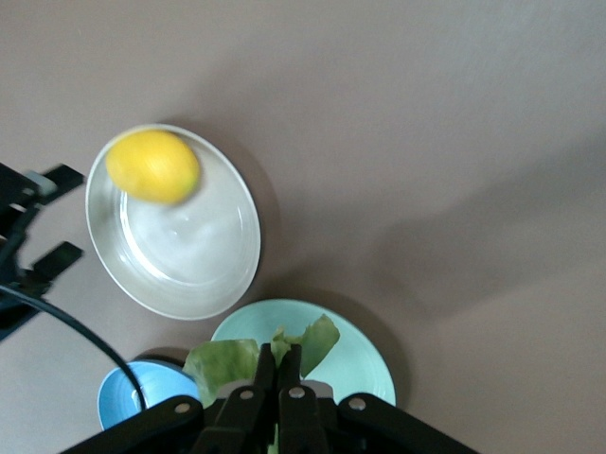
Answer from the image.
Input: At which pixel can you see the lettuce, and how far away, in millimetres? Not visible? Then just say 'null'.
Output: (222, 364), 158 mm
Input: What depth would a depth sensor at the camera report for the mint plate (millimetres)? Not visible? Then just say 'null'.
Output: 344 mm
Input: Pixel (34, 393) — depth (millimetres)?
Output: 538 mm
Input: Let me know whether pixel (370, 60) is farther from the camera than 560 mm. Return a boolean.
Output: False
